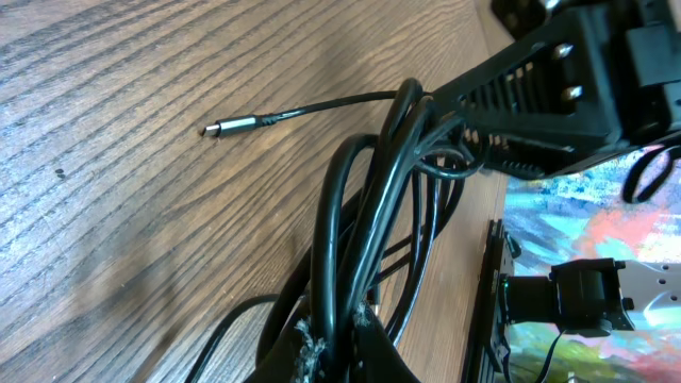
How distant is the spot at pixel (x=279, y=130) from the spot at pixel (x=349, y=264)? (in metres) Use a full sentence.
Measured in 3D, the distance from the spot at pixel (x=349, y=264) to the spot at pixel (x=279, y=130) is 0.162m.
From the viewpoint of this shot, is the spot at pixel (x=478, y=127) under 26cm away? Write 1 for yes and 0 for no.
1
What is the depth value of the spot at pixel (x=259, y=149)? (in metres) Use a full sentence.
The z-distance from the camera to the spot at pixel (x=259, y=149) is 0.207m.
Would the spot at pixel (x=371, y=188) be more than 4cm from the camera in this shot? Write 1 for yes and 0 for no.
1
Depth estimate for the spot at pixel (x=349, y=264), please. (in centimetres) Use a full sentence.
The spot at pixel (x=349, y=264) lies at roughly 7.7cm from the camera.
